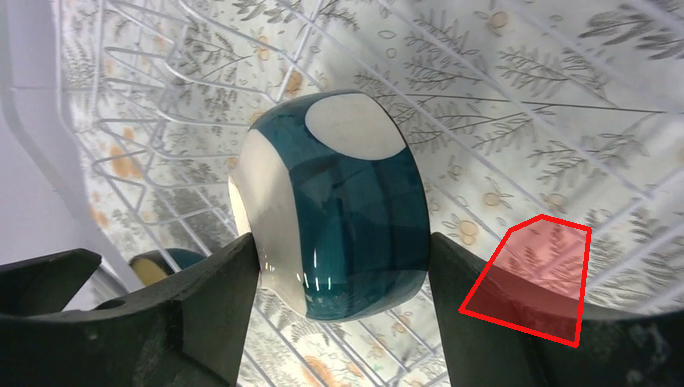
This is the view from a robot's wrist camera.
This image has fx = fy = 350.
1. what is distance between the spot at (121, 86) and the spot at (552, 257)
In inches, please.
Approximately 17.9 inches.
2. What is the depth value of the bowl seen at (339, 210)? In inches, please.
Approximately 4.9 inches.
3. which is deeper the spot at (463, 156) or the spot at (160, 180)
The spot at (160, 180).
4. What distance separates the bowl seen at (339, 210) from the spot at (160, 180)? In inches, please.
Approximately 14.1 inches.
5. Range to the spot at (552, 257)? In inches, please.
Approximately 7.7 inches.
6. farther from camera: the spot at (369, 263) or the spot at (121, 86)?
The spot at (121, 86).
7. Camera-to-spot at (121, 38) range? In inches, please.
Approximately 14.6 inches.
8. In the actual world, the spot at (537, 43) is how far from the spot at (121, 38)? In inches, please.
Approximately 15.8 inches.
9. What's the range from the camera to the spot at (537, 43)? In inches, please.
Approximately 6.7 inches.
